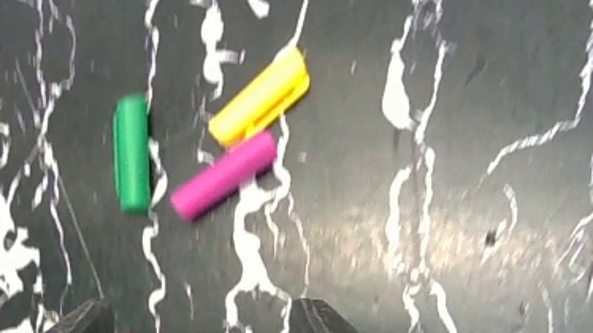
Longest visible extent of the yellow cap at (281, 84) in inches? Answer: 1.6
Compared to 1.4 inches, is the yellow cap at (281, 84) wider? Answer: no
